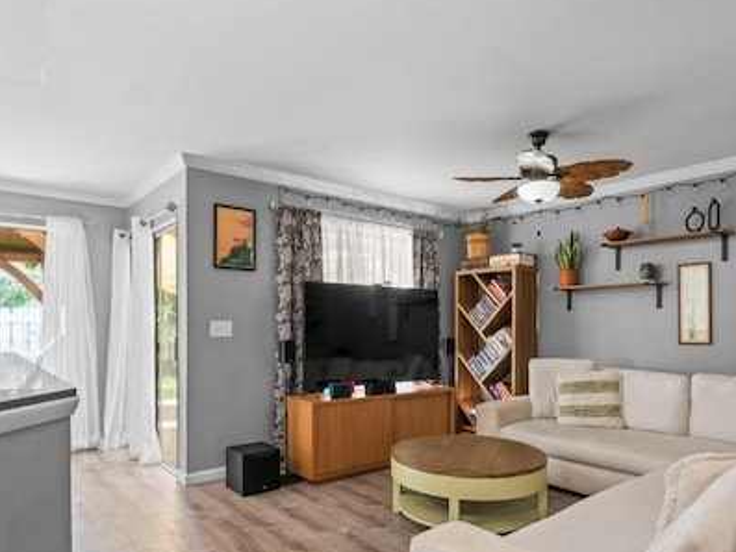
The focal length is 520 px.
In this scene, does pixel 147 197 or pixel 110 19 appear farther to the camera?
pixel 147 197

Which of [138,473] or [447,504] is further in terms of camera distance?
[138,473]

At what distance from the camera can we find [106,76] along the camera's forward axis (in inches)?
108

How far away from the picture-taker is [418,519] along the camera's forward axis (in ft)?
9.32

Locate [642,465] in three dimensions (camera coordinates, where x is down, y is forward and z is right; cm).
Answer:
(116, 302, 167)

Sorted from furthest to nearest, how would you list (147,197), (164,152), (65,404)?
(147,197) > (164,152) > (65,404)

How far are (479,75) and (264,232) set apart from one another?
7.43 ft

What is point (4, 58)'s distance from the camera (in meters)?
2.58

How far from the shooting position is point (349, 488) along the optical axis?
3.70 metres

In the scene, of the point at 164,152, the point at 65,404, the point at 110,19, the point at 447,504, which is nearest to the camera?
the point at 65,404

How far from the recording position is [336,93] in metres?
2.90

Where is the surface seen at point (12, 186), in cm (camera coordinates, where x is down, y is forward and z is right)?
(-77, 478, -315)

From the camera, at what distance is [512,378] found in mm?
4715

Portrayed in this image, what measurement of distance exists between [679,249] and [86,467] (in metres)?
5.21

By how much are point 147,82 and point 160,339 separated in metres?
2.47

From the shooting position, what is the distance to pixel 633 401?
12.3 feet

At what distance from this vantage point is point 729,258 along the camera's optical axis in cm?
382

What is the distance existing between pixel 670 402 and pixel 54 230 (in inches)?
211

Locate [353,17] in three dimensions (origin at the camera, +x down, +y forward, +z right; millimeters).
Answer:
(-1035, 2211, -56)

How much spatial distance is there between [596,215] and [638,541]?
3408 millimetres

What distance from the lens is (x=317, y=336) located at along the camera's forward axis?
167 inches

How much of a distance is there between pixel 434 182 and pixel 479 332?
1.58 metres
